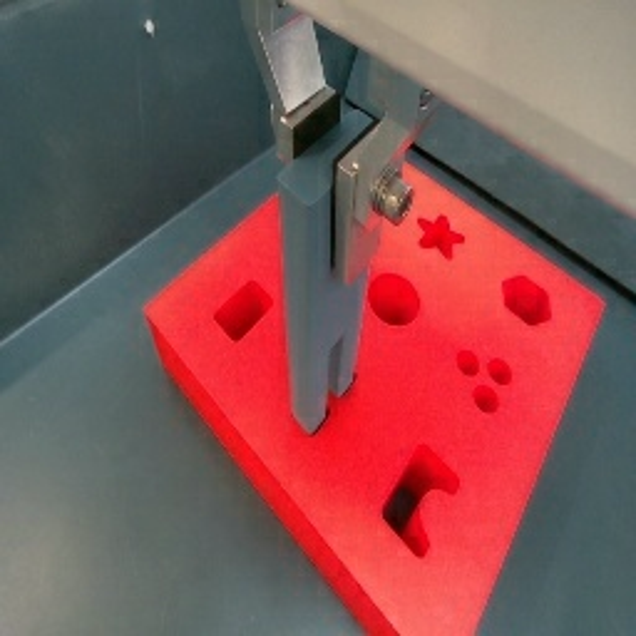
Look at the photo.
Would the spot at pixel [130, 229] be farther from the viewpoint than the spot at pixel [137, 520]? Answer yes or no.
Yes.
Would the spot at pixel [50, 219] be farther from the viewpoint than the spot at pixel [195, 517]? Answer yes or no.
Yes.
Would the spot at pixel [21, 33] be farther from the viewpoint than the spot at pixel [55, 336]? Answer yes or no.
No.
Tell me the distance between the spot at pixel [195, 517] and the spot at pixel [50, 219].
0.201 meters.
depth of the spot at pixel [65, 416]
0.267 meters.
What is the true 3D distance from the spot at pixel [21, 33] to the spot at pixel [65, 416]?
0.192 meters.
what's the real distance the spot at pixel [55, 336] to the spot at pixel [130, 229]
0.089 meters.
